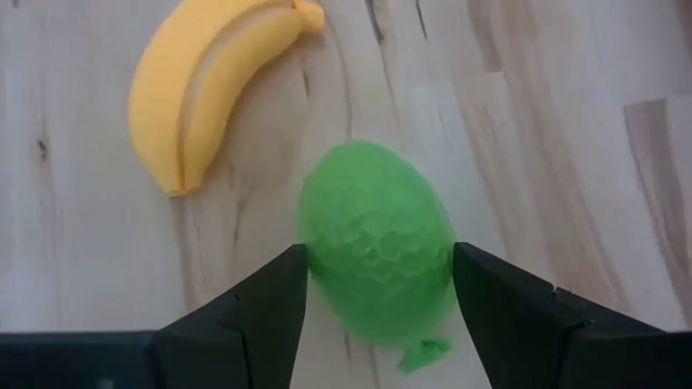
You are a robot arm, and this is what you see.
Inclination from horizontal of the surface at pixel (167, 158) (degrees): 27
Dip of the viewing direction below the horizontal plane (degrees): 82
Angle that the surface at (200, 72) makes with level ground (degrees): 29
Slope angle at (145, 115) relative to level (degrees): 11
